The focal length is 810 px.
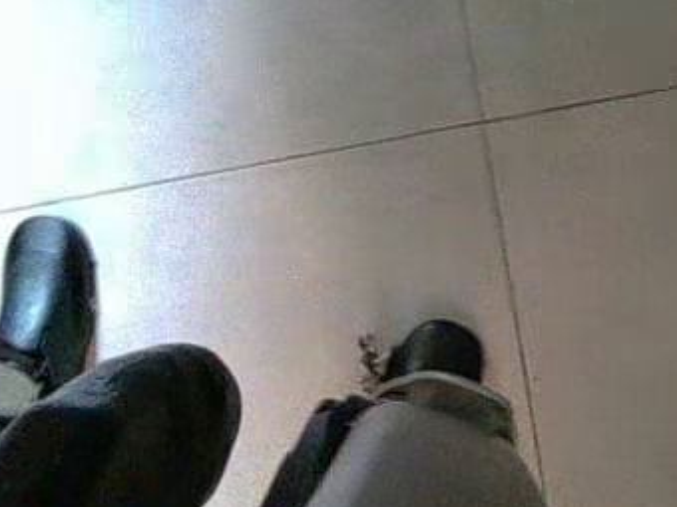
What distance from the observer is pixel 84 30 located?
66.2cm

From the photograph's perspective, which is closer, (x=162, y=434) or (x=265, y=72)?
(x=162, y=434)

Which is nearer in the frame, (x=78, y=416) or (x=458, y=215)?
(x=78, y=416)

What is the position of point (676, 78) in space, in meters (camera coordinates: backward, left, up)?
(-0.592, -0.255, 0.132)

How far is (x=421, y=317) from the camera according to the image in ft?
2.02

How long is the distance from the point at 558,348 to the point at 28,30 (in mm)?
485

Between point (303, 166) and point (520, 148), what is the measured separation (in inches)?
6.58

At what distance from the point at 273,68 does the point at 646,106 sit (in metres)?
0.29

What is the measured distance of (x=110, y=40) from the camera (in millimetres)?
658

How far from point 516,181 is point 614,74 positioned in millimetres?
109

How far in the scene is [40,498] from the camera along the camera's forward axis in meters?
0.07

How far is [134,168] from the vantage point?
25.67 inches

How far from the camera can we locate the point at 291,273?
630 millimetres

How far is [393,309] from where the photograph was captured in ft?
2.03

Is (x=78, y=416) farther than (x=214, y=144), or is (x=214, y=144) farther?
(x=214, y=144)

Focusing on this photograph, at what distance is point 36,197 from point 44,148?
4.0cm

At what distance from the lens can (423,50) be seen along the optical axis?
0.62 m

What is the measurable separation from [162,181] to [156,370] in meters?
0.57

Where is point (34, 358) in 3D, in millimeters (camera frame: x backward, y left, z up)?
(-614, 224, -79)

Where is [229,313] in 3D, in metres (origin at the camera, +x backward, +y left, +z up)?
(-0.637, 0.083, -0.048)

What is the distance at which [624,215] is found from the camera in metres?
0.59
